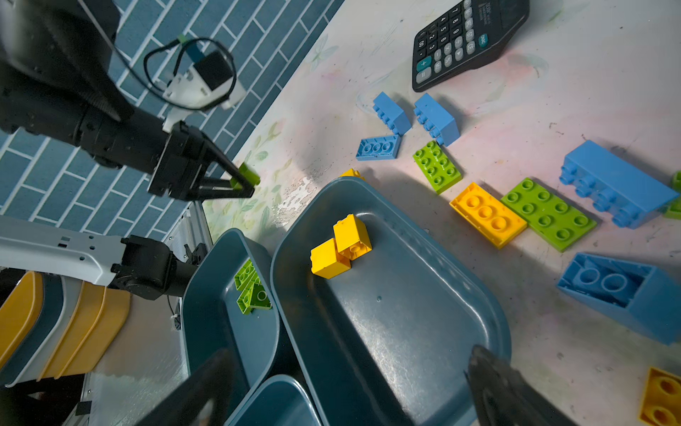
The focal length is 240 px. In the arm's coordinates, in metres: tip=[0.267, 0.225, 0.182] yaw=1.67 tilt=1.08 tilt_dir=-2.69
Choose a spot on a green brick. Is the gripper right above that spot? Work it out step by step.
Green brick: at (557, 220)
Going straight down, the gripper lands at: (443, 362)
Offset right in the picture ≈ 0.115 m
Offset up in the picture ≈ 0.098 m
Picture right, in the arm's axes = (cos(yaw), sin(yaw)) = (cos(1.67), sin(1.67)) = (-0.099, 0.995)
Picture up, in the arm's axes = (-sin(yaw), cos(yaw)) = (-0.995, -0.099)
Move = offset right × picture right + offset up × picture up = 0.115 × (-0.099, 0.995) + 0.098 × (-0.995, -0.099) = (-0.109, 0.105) m
Goal = tip + move = (0.267, 0.225) + (-0.109, 0.105) = (0.158, 0.330) m
Distance to move = √((-0.109)² + 0.105²) = 0.151 m
Lined up (within 0.02 m)? 0.151 ≥ 0.02, so no
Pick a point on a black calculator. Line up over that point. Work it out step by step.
Black calculator: at (466, 37)
Going straight down, the gripper lands at: (443, 362)
Offset right in the picture ≈ 0.106 m
Offset up in the picture ≈ 0.348 m
Picture right, in the arm's axes = (cos(yaw), sin(yaw)) = (cos(1.67), sin(1.67)) = (-0.099, 0.995)
Picture up, in the arm's axes = (-sin(yaw), cos(yaw)) = (-0.995, -0.099)
Move = offset right × picture right + offset up × picture up = 0.106 × (-0.099, 0.995) + 0.348 × (-0.995, -0.099) = (-0.357, 0.071) m
Goal = tip + move = (0.267, 0.225) + (-0.357, 0.071) = (-0.090, 0.296) m
Distance to move = √((-0.357)² + 0.071²) = 0.364 m
Lined up before moving (within 0.02 m)? 0.364 ≥ 0.02, so no
